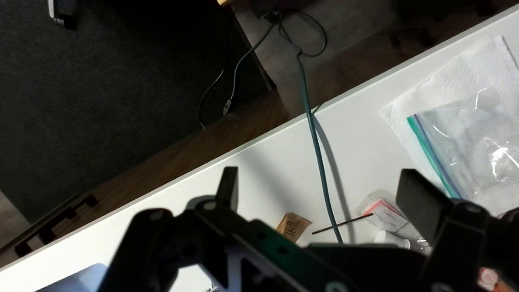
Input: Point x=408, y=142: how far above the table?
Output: 0.0cm
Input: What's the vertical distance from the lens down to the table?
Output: 48.8cm
